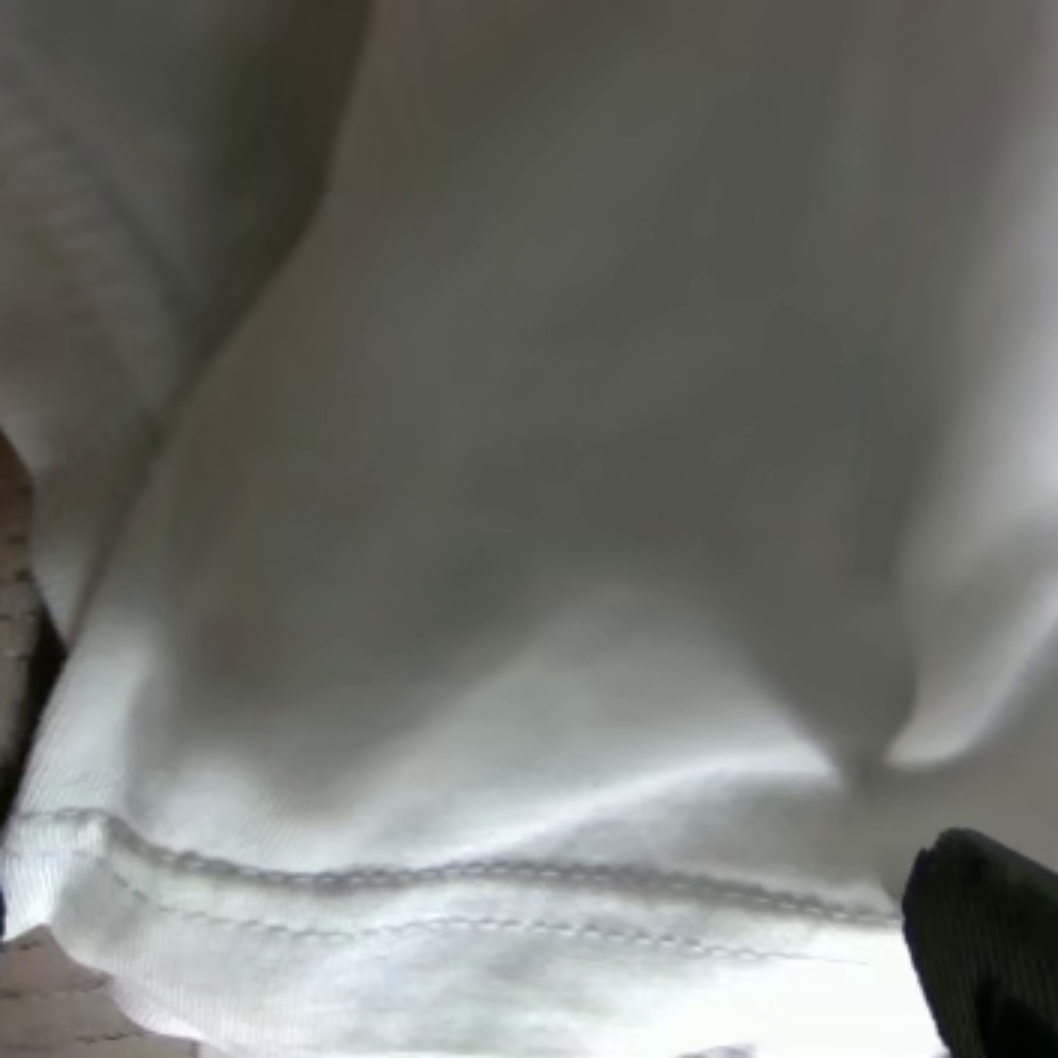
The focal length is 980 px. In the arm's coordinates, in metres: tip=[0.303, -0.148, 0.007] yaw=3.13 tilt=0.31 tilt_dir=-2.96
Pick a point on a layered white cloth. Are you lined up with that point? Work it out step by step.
Layered white cloth: at (765, 508)
Spot straight below the gripper: (441, 869)
Error right in the image: about 0.035 m
Error up in the image: about 0.034 m
Image right, in the arm's axes = (cos(yaw), sin(yaw)) = (cos(3.13), sin(3.13)) = (-1.000, 0.012)
Image up, in the arm's axes = (-sin(yaw), cos(yaw)) = (-0.012, -1.000)
Move = error right * image right + error up * image up = 0.035 * (-1.000, 0.012) + 0.034 * (-0.012, -1.000) = (-0.035, -0.034) m
Goal = tip + move = (0.303, -0.148) + (-0.035, -0.034) = (0.268, -0.182) m
Length of the move = sqrt((-0.035)^2 + (-0.034)^2) = 0.049 m
Lined up (within 0.02 m)? 0.049 >= 0.02, so no
